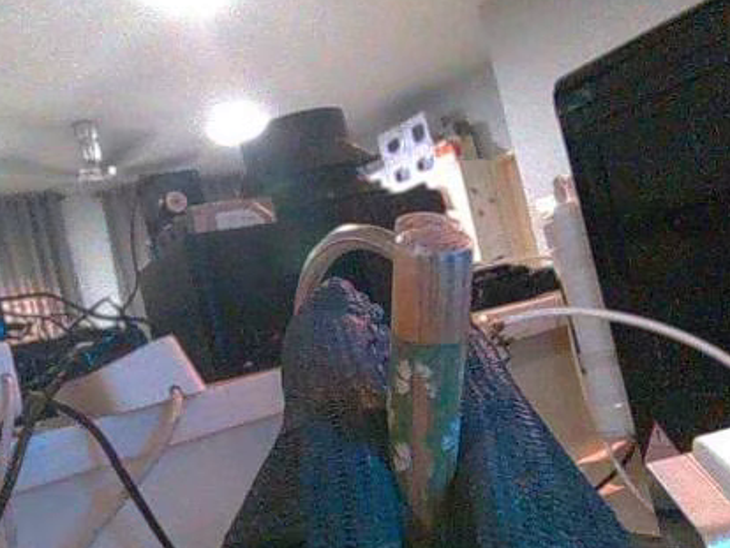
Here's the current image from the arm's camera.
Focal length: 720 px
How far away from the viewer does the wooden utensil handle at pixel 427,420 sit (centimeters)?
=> 6.7 cm.
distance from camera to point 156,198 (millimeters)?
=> 833 mm.
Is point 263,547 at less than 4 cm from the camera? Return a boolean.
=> False
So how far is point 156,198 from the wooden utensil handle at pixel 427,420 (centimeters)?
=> 81.2 cm.
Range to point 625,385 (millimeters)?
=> 713 mm.
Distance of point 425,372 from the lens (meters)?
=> 0.066 m.
